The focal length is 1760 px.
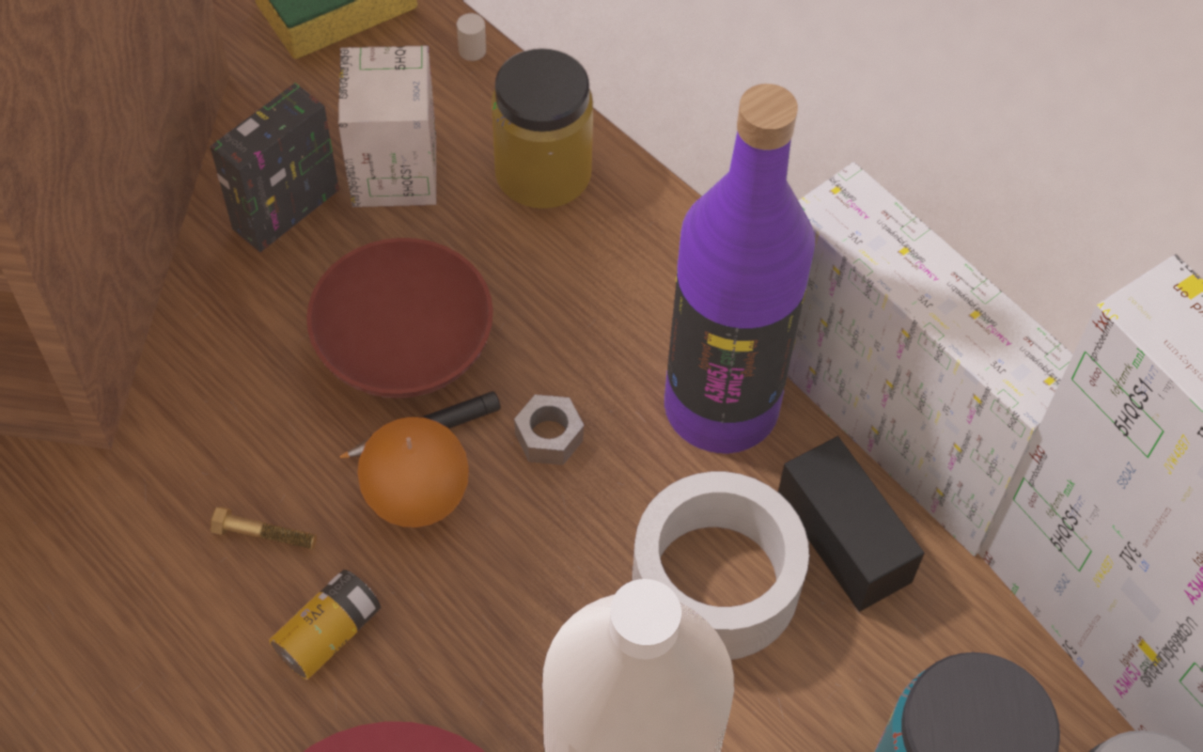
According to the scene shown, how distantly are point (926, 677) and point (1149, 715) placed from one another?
0.17 m

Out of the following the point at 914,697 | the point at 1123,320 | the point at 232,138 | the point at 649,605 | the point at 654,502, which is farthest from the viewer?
the point at 232,138

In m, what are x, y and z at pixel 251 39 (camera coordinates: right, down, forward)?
(-0.261, -0.251, 1.310)

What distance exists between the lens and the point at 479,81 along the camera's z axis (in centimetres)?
129.3

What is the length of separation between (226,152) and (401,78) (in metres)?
0.13

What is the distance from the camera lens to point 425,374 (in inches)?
45.58

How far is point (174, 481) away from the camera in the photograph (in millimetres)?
1118

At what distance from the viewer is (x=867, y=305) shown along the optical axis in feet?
3.38

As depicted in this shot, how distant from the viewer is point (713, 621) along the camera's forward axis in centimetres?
102.4

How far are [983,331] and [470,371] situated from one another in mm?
348

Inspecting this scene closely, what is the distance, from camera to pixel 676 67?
216.1 cm

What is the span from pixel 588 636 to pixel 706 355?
301mm

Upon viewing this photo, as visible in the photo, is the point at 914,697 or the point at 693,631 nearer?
the point at 693,631

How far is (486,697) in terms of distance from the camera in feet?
3.44

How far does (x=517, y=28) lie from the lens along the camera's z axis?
7.178ft

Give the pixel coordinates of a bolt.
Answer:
[258,529]

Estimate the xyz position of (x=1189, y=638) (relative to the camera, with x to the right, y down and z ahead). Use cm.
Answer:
(31.5, 14.1, 94.2)

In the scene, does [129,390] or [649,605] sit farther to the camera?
[129,390]
